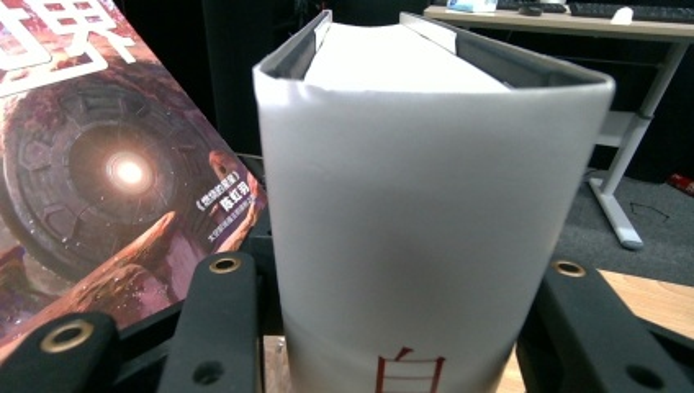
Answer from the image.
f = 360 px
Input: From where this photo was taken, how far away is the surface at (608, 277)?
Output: 321 millimetres
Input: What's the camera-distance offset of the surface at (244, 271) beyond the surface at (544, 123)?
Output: 34 millimetres
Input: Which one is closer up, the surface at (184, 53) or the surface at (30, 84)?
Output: The surface at (30, 84)
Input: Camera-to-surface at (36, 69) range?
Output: 152 millimetres
